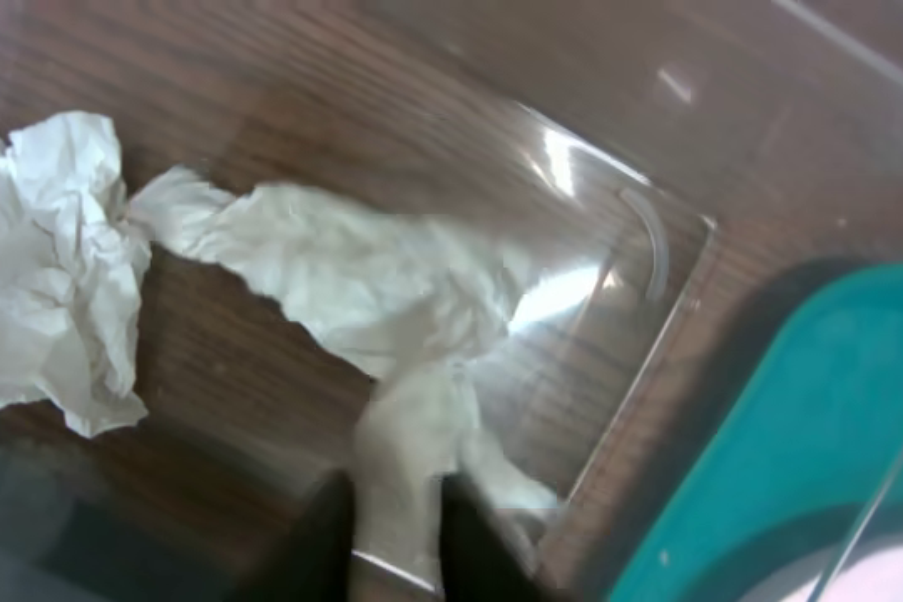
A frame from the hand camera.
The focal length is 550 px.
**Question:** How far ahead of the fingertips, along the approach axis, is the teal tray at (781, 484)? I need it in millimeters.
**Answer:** Approx. 72 millimeters.

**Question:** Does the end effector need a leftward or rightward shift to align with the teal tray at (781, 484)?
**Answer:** It's right for the teal tray at (781, 484).

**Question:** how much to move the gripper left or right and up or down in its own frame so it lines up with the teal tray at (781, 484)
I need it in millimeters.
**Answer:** It's 136 millimeters to the right and 68 millimeters down in the gripper's frame.

